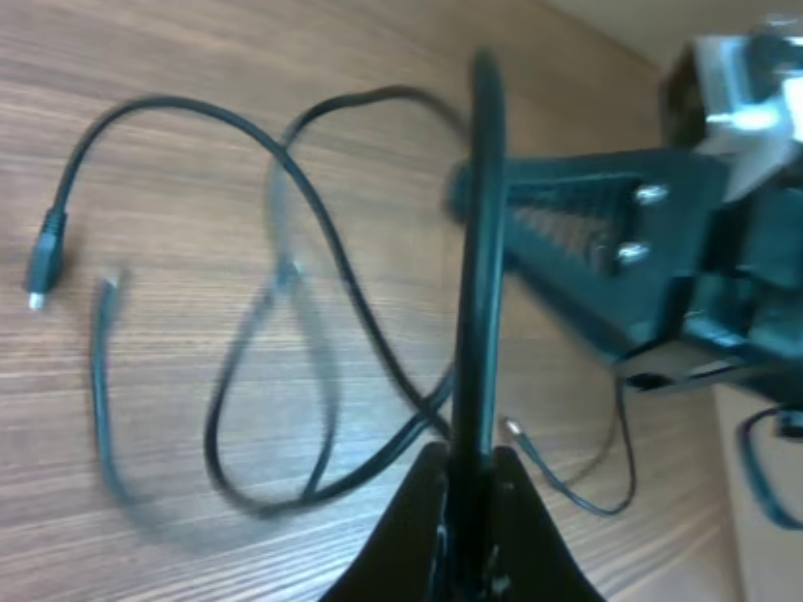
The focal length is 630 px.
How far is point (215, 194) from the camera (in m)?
0.411
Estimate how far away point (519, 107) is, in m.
0.660
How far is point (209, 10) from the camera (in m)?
0.432
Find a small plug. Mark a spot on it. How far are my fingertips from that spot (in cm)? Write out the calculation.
Where the fingertips would meet: pixel (467, 477), depth: about 9.5 cm
Small plug: pixel (49, 246), depth: about 33.1 cm
Ahead = object depth - fingertip depth = 33.1 - 9.5 = 23.6 cm
Right of the fingertips: about -22.5 cm
Down from the fingertips: about -3.8 cm
Straight-line distance = sqrt(ahead^2 + right^2 + down^2) = sqrt(23.6^2 + (-22.5)^2 + (-3.8)^2) = 32.8 cm
